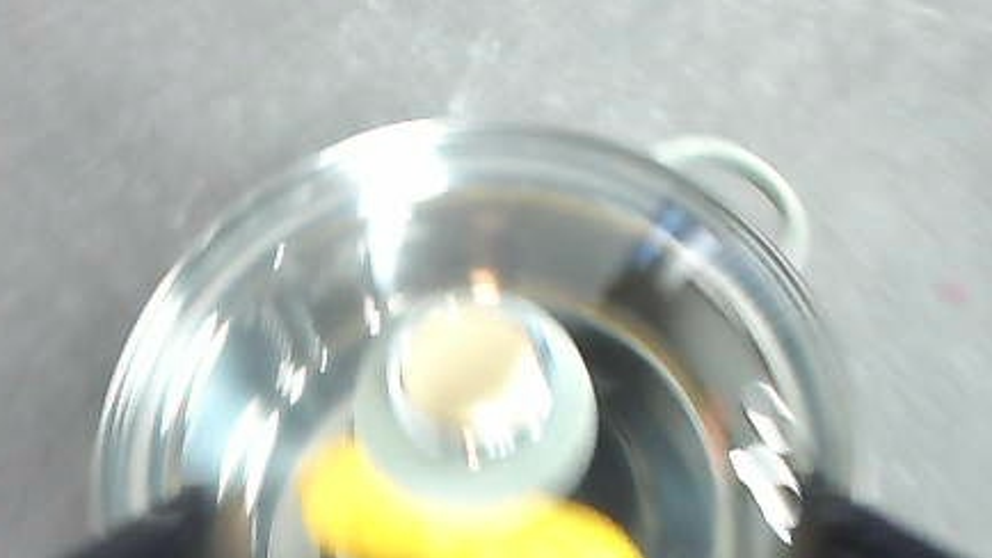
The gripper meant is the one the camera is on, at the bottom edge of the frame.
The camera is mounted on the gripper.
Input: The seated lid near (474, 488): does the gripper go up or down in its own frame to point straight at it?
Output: down
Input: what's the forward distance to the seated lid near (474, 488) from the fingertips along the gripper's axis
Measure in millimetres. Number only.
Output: 151
